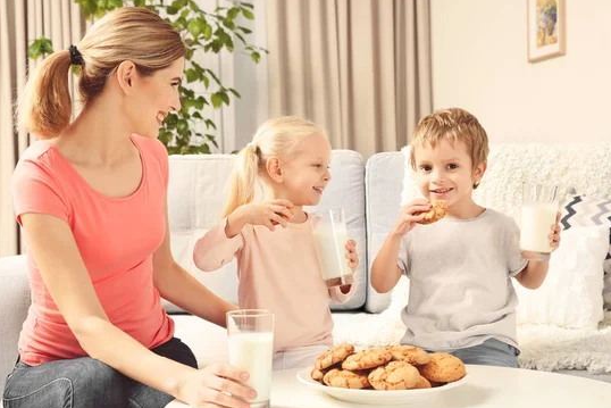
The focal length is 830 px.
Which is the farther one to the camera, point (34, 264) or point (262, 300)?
point (262, 300)

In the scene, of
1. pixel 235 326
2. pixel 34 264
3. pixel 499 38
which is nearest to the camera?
pixel 235 326

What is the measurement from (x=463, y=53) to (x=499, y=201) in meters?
1.85

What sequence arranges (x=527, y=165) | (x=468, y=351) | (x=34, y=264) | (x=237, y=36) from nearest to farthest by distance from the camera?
(x=34, y=264)
(x=468, y=351)
(x=527, y=165)
(x=237, y=36)

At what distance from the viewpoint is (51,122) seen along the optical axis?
1.65 m

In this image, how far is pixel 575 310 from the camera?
91.8 inches

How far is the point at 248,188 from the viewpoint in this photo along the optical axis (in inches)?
81.3

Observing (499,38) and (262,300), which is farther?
(499,38)

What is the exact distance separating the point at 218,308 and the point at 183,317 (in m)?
0.88

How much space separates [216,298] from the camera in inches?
72.5

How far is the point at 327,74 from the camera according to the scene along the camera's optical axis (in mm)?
4861

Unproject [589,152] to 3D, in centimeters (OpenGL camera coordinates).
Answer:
(93, 17, -271)

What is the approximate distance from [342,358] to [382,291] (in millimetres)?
785

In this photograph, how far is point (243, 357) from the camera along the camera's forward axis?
4.03 feet

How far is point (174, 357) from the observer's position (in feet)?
5.73

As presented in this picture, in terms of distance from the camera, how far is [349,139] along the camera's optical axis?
15.9 ft

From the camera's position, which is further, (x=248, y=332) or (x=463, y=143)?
(x=463, y=143)

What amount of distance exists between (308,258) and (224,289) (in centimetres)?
74

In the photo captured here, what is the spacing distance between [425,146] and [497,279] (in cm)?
38

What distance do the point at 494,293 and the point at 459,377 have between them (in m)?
0.76

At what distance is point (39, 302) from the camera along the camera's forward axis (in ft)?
5.45

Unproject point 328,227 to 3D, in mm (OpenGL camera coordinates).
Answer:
(49, -51, -1758)

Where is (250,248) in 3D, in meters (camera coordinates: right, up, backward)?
(-0.14, -0.11, -2.04)
